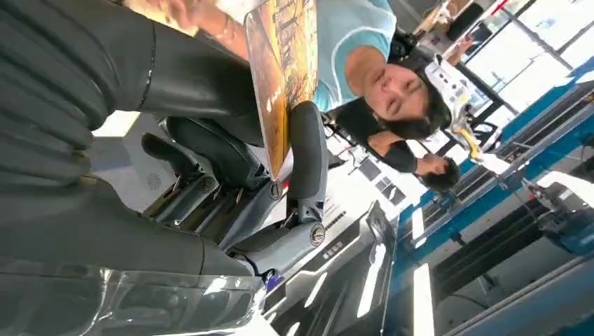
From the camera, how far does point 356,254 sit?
22.012ft

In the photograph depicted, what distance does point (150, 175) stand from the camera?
4.938 ft

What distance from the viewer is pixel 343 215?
6.878 m

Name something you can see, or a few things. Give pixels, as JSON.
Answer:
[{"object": "card", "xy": [283, 71]}]
